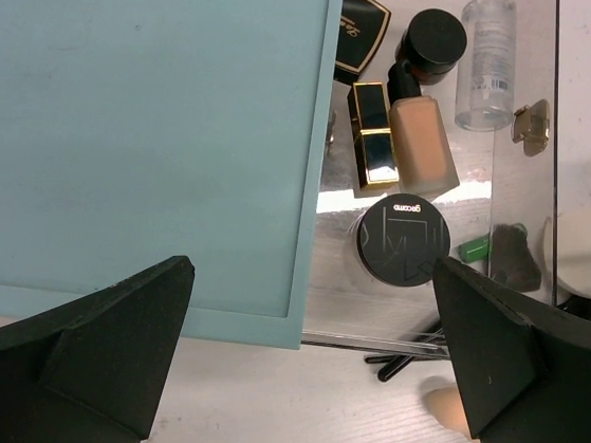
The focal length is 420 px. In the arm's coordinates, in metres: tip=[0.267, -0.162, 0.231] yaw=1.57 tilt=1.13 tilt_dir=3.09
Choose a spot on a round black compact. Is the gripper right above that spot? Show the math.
Round black compact: at (404, 239)
Where the gripper would land: (310, 281)
Offset right in the picture ≈ 0.064 m
Offset up in the picture ≈ 0.032 m
Picture right, in the arm's axes = (cos(yaw), sin(yaw)) = (cos(1.57), sin(1.57)) = (0.001, 1.000)
Picture up, in the arm's axes = (-sin(yaw), cos(yaw)) = (-1.000, 0.001)
Move = offset right × picture right + offset up × picture up = 0.064 × (0.001, 1.000) + 0.032 × (-1.000, 0.001) = (-0.032, 0.064) m
Goal = tip + move = (0.267, -0.162) + (-0.032, 0.064) = (0.235, -0.098) m
Length of the move = √((-0.032)² + 0.064²) = 0.072 m
Lined up (within 0.02 m)? 0.072 ≥ 0.02, so no
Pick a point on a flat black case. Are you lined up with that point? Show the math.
Flat black case: at (359, 33)
Where the gripper would land: (310, 281)
Offset right in the picture ≈ 0.038 m
Offset up in the picture ≈ 0.185 m
Picture right, in the arm's axes = (cos(yaw), sin(yaw)) = (cos(1.57), sin(1.57)) = (0.001, 1.000)
Picture up, in the arm's axes = (-sin(yaw), cos(yaw)) = (-1.000, 0.001)
Move = offset right × picture right + offset up × picture up = 0.038 × (0.001, 1.000) + 0.185 × (-1.000, 0.001) = (-0.185, 0.038) m
Goal = tip + move = (0.267, -0.162) + (-0.185, 0.038) = (0.082, -0.124) m
Length of the move = √((-0.185)² + 0.038²) = 0.189 m
Lined up (within 0.02 m)? 0.189 ≥ 0.02, so no
